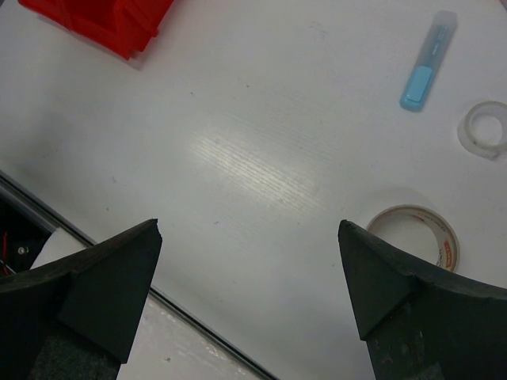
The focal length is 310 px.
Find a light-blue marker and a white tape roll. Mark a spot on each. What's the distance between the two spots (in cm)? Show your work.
Light-blue marker: pixel (437, 41), depth ~ 35.1 cm
White tape roll: pixel (488, 108), depth ~ 32.1 cm
Gap across the image ~ 9.2 cm
Depth gap = 35.1 - 32.1 = 3.0 cm
Straight-line distance = sqrt(gap across the image**2 + depth gap**2) = sqrt(9.2**2 + 3.0**2) = 9.7 cm
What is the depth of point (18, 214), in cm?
44.2
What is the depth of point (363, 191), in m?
0.344
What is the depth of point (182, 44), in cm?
43.5
